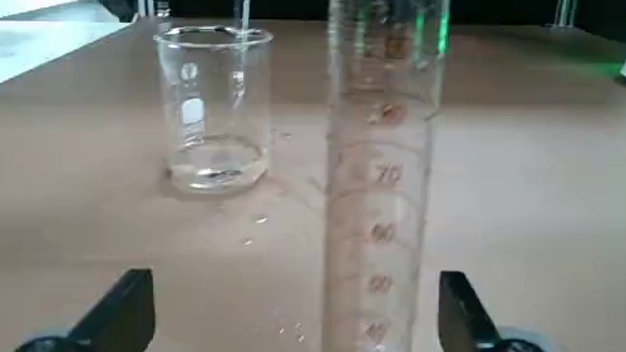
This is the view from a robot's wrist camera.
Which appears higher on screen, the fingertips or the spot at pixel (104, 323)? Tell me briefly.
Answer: The fingertips are higher in the frame.
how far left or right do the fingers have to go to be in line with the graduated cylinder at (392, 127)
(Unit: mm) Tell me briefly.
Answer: Best guess: 26 mm to the right.
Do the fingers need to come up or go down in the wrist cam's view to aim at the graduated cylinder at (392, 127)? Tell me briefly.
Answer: The gripper should go up.
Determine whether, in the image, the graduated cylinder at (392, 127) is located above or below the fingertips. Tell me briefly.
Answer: In the image, the graduated cylinder at (392, 127) is above the fingertips.
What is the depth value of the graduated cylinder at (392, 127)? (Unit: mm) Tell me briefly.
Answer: Its depth is about 127 mm.
